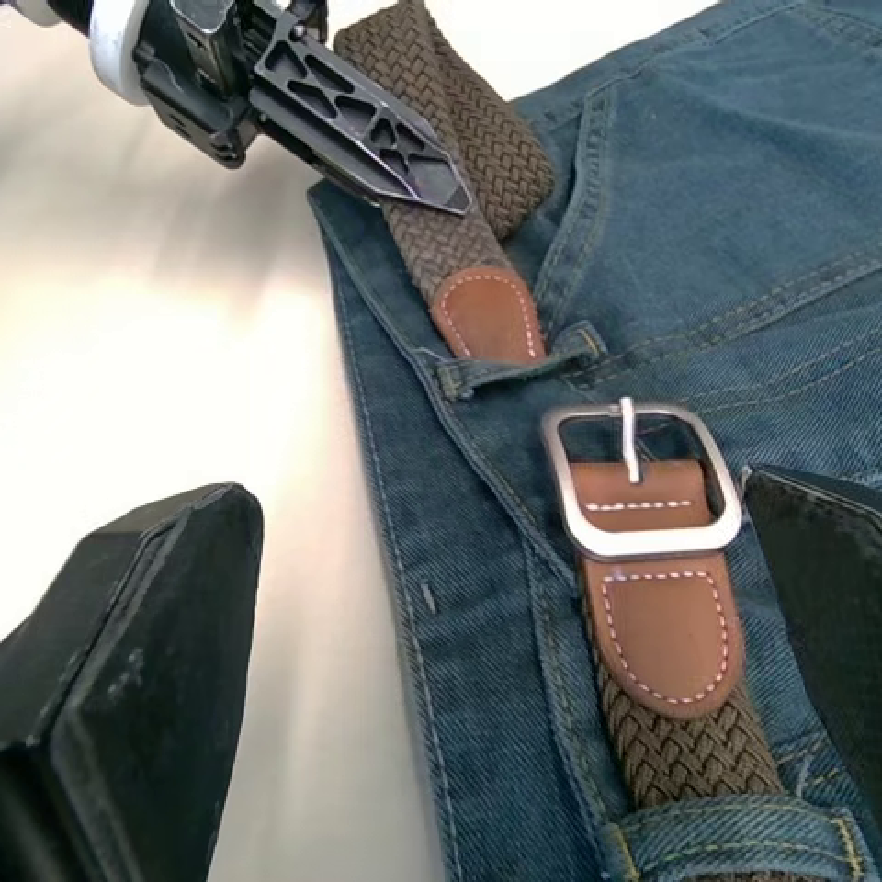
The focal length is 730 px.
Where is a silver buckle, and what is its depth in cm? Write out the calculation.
Location: (596, 542)
Edge pixels: (557, 489), (727, 468)
Apparent span = √((727 - 557)² + (489 - 468)²) = 171 px
True span ≈ 3.8 cm
Distance from the camera = focal length · true span / apparent span = 730 · 3.8 / 171 = 16.2 cm
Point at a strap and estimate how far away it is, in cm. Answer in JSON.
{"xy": [474, 293], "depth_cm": 21.0}
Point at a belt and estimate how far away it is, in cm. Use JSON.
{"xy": [645, 531], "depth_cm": 15.1}
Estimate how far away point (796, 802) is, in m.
0.118
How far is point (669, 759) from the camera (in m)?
0.129
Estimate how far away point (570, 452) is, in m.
0.178
